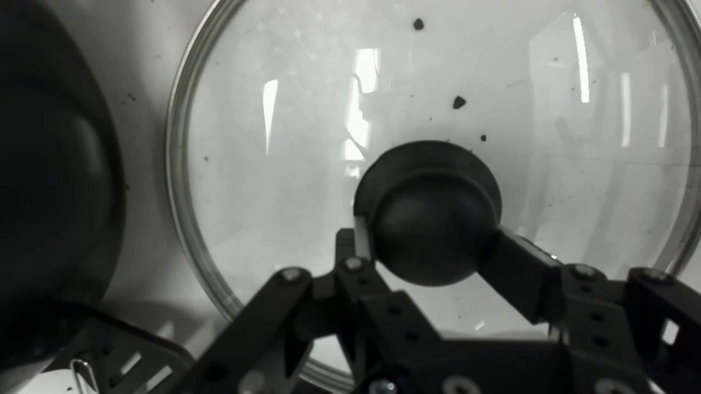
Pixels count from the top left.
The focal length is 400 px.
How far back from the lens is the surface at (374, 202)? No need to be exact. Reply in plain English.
16 cm from the camera.

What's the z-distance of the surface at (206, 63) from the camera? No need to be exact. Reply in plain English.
Close to 19 cm.

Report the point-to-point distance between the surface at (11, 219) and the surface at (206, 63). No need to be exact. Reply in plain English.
About 10 cm, straight-line.

